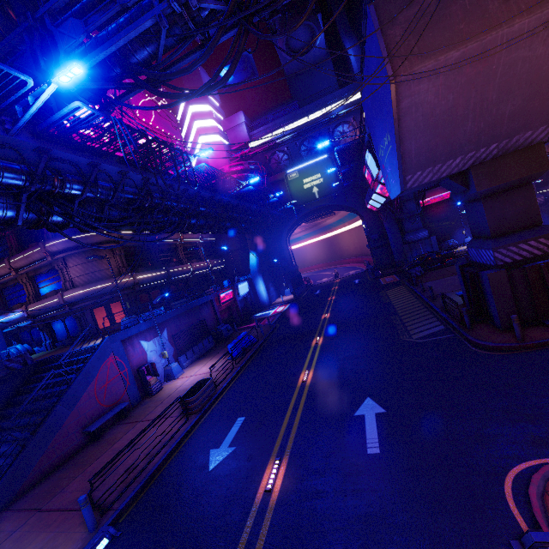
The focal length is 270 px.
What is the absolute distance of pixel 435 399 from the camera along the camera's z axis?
376 inches

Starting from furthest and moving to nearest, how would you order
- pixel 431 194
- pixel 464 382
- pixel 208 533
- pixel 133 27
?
1. pixel 431 194
2. pixel 464 382
3. pixel 133 27
4. pixel 208 533

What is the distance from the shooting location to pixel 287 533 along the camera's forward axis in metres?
6.53

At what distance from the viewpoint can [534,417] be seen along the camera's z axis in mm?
7582

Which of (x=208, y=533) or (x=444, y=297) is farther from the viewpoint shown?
(x=444, y=297)

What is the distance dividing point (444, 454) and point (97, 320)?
91.2 ft

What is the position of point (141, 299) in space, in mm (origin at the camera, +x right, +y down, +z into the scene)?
(-13857, 2629, 28516)

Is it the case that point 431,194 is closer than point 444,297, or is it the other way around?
point 444,297

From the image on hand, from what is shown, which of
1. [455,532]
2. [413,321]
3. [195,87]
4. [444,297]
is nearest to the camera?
[455,532]

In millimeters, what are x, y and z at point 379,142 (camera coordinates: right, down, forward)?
(5584, -6997, 14586)

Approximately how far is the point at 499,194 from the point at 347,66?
51.2 m

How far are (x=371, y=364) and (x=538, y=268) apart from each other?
8.16 metres

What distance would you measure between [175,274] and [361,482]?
98.0ft

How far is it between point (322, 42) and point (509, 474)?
183 ft

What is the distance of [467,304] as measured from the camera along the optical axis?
15.7m

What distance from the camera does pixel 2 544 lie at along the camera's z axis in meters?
8.88

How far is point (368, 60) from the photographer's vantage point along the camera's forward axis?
38.5 ft

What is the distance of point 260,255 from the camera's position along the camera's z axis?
4228cm

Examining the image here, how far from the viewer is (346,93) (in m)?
42.0

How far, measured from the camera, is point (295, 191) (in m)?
42.1

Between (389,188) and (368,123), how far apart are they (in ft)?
13.5

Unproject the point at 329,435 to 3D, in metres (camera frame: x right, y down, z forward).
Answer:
(1.90, 5.52, 9.41)

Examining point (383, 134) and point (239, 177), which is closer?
point (383, 134)
